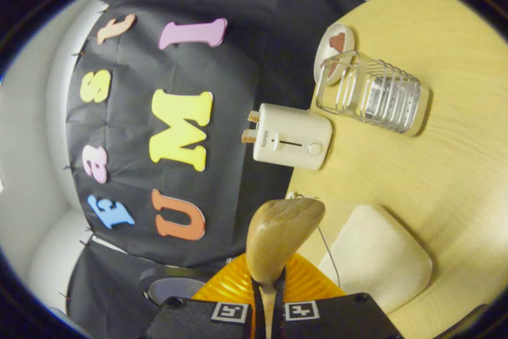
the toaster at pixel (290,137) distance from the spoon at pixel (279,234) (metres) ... 0.319
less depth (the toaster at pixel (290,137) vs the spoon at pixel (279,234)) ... spoon
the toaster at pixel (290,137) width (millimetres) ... 162
